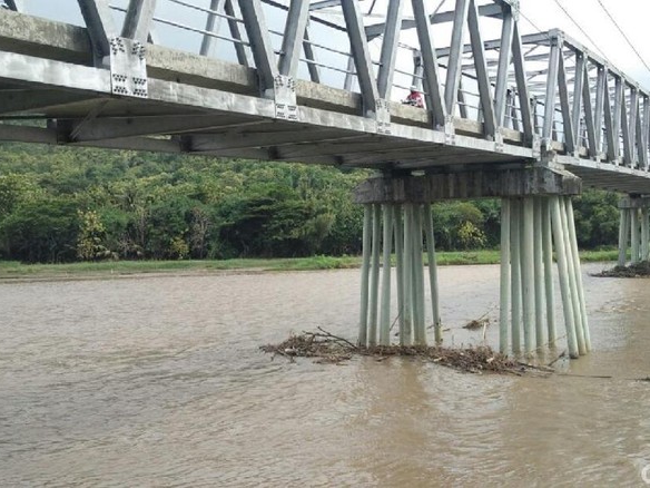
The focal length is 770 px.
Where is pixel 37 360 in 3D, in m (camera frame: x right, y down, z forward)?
(-6.02, 2.44, 16.41)

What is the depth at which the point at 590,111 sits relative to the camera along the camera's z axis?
1848cm

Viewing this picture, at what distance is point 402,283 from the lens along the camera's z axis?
15503 millimetres

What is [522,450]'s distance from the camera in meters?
8.86

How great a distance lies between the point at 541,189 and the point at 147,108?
8.88 metres

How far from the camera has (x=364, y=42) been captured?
927cm

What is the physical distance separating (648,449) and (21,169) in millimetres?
75212

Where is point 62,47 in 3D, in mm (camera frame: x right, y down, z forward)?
(-2155, -1617, 6436)

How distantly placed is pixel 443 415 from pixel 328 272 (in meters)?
38.9

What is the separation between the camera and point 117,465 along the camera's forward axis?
29.0 feet

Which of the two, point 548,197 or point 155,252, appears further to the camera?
point 155,252

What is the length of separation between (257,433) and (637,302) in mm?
18988

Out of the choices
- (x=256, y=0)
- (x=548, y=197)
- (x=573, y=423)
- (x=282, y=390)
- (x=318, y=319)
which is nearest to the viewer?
(x=256, y=0)

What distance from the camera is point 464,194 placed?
15.3 m

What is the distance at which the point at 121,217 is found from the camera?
2298 inches

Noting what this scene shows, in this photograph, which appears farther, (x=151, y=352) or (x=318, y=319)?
(x=318, y=319)

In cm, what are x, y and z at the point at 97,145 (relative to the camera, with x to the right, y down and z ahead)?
(-281, -122, 965)

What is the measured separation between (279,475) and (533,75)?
15250 millimetres

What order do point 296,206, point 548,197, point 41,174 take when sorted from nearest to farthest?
point 548,197 → point 296,206 → point 41,174

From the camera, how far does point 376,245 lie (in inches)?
619

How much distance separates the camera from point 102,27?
6.44 m

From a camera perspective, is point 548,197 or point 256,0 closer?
point 256,0

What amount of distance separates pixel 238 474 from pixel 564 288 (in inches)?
341
